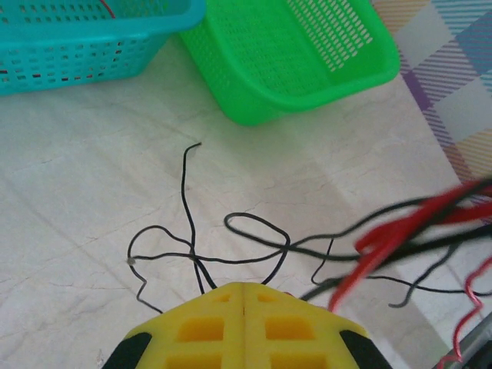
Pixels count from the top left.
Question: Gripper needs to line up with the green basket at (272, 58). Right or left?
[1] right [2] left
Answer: 1

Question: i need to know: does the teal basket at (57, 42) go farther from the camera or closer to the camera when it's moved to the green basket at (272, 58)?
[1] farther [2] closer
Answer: 1

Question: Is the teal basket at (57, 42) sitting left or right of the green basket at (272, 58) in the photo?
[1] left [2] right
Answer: 1

